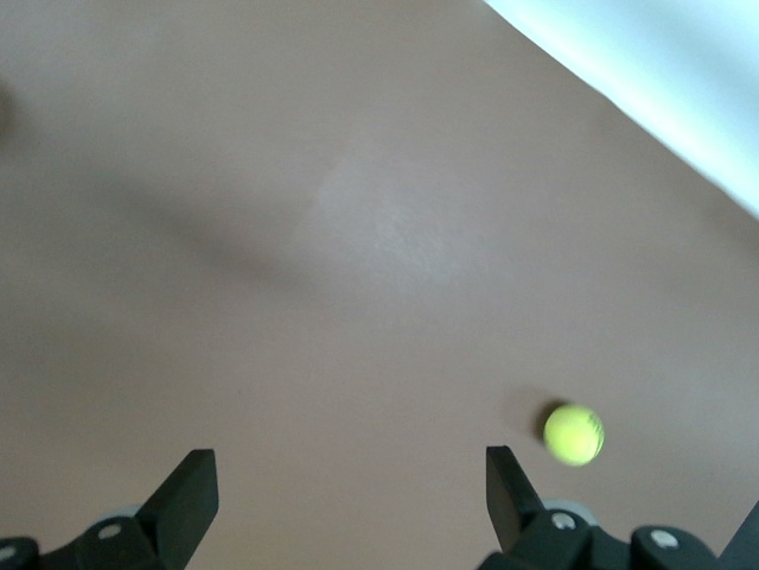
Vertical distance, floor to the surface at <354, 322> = 0 millimetres
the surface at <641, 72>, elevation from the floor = 15 millimetres
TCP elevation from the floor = 360 millimetres
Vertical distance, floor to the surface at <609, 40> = 17 millimetres
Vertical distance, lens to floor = 511 millimetres
